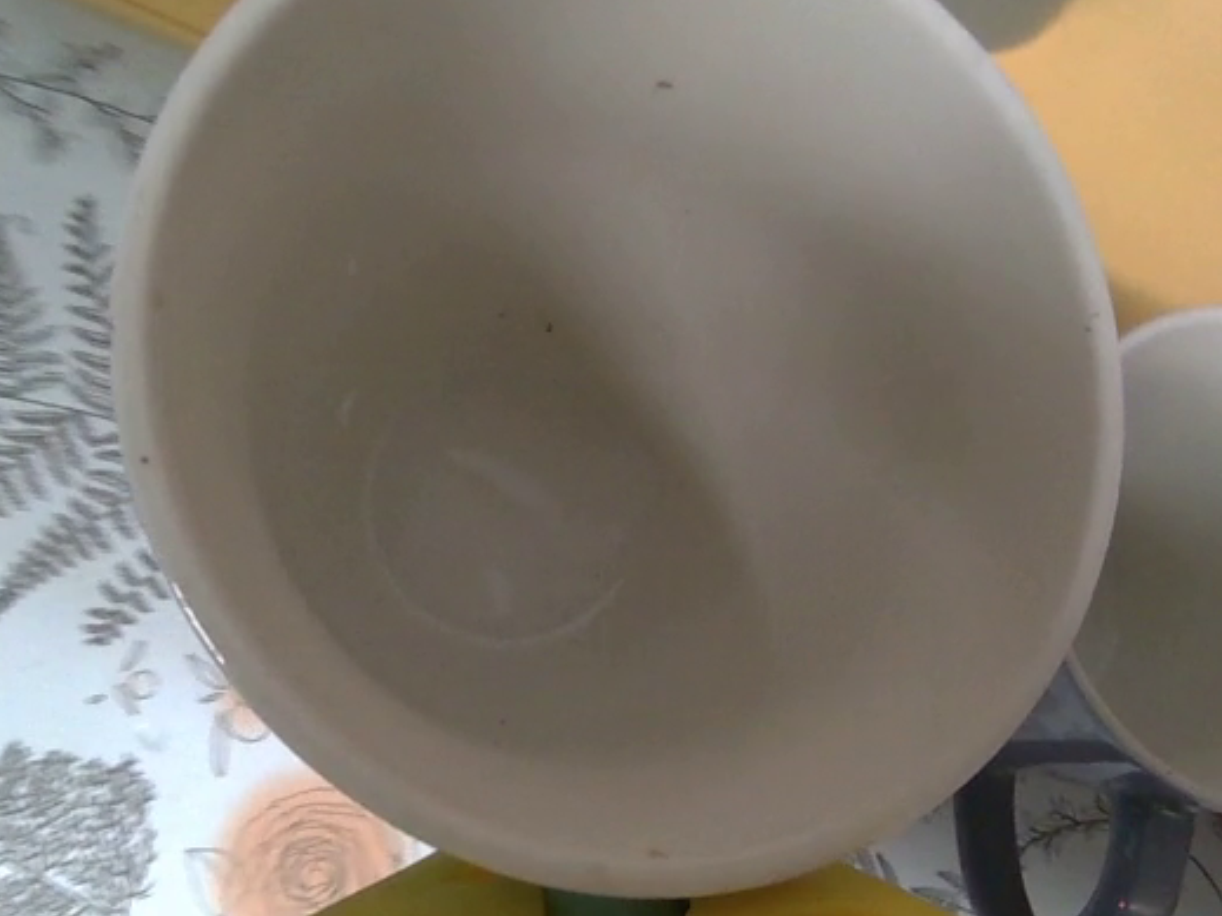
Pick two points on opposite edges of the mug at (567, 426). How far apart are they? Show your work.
True size ≈ 7.7 cm
Edge pixels: (121, 426), (1119, 426)
Size in pixels = 1119 - 121 = 998 px
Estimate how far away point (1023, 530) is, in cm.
8.0
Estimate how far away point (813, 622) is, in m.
0.10
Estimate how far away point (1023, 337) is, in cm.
8.5
